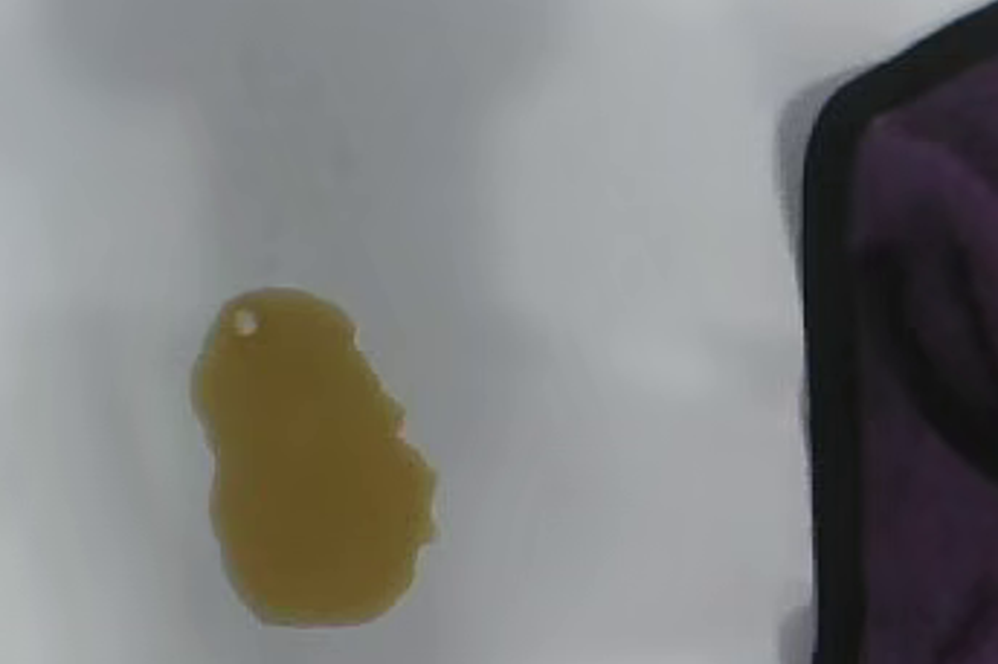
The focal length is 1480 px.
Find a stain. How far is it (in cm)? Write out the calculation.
Pixel: (323, 500)
Edge pixels: (290, 291), (343, 624)
Size in the image = sqrt((343 - 290)^2 + (624 - 291)^2) = 337 px
Actual size: about 7.0 cm
Distance = focal length * actual size / size in the image = 1480 * 7.0 / 337 = 30.7 cm
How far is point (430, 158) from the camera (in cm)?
30.3
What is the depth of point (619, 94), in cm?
29.1
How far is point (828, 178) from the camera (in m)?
0.28
